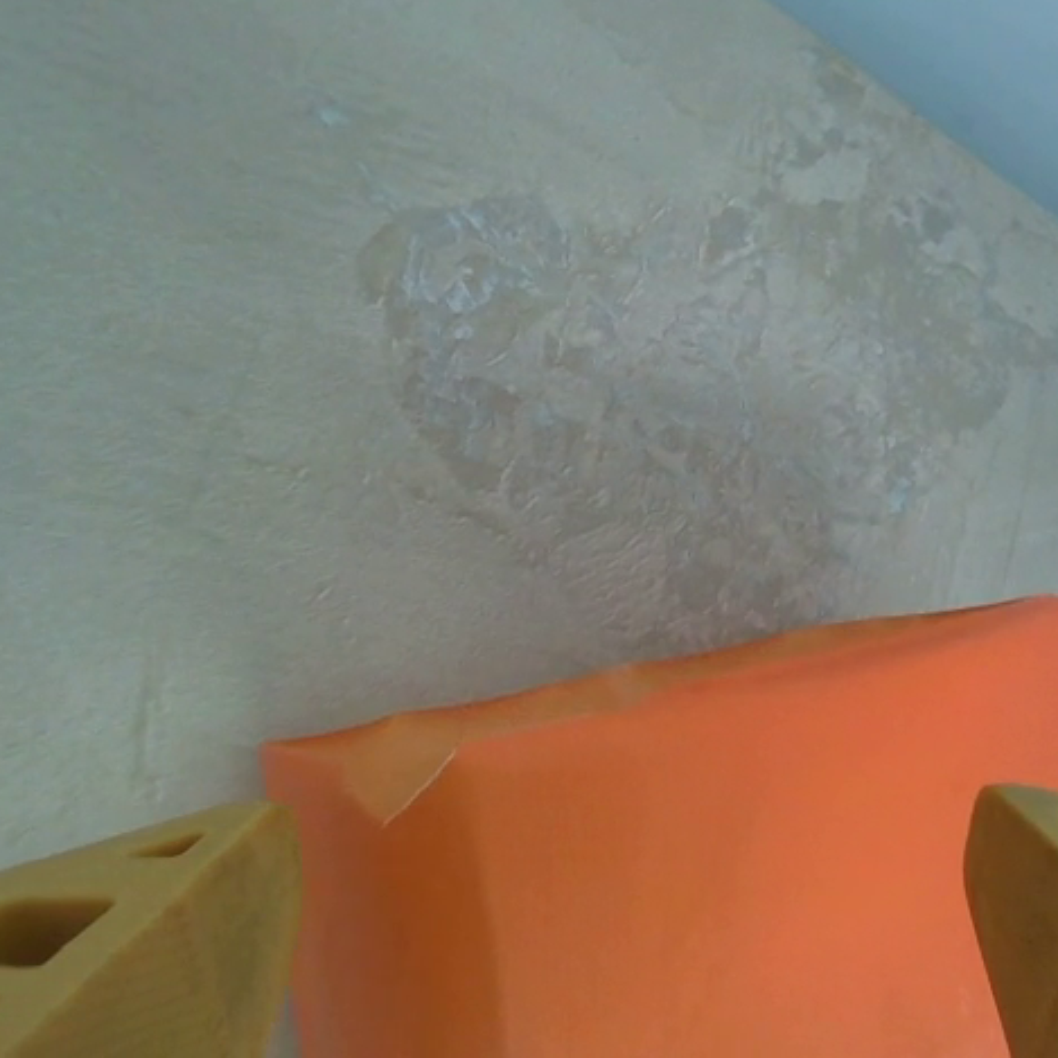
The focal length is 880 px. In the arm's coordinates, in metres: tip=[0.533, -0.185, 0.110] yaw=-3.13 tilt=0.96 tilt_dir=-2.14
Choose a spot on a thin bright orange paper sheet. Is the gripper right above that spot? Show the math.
Thin bright orange paper sheet: pixel (689, 856)
Spot straight below the gripper: (550, 825)
Error right in the image ≈ 0.021 m
Error up in the image ≈ -0.004 m
Image right, in the arm's axes = (cos(yaw), sin(yaw)) = (cos(-3.13), sin(-3.13)) = (-1.000, -0.012)
Image up, in the arm's axes = (-sin(yaw), cos(yaw)) = (0.012, -1.000)
Move = error right × image right + error up × image up = 0.021 × (-1.000, -0.012) + (-0.004) × (0.012, -1.000) = (-0.021, 0.004) m
Goal = tip + move = (0.533, -0.185) + (-0.021, 0.004) = (0.512, -0.181) m
Length of the move = √((-0.021)² + 0.004²) = 0.021 m
Lined up (within 0.02 m)? 0.021 ≥ 0.02, so no
